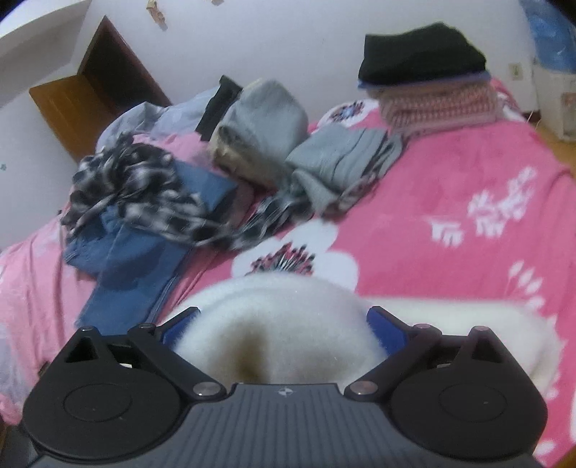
Input: How far is the surface at (468, 90) from me, looking through this camera in centimeters?
Output: 32.3 centimeters
Input: Which of the surface at (203, 255) and the surface at (397, 400) is at the front, depth-wise?
Output: the surface at (397, 400)
Input: Which lies at the greater depth: the surface at (325, 49) or the surface at (391, 145)?
Output: the surface at (325, 49)
Input: I need to know: is the surface at (139, 158) over 40 centimeters from the camera? (yes/no)
Output: yes
Input: Compute the depth of the surface at (180, 116) in camera coordinates. (Unit: centimeters)
Output: 67.0 centimeters
Input: If you measured straight from the surface at (139, 158) to the surface at (180, 116) with a ruler, what would you get in centimeters?
Output: 27.7 centimeters
Input: Calculate the distance from the surface at (397, 400) to the surface at (468, 90). (Unit: centimeters)
Output: 50.1 centimeters
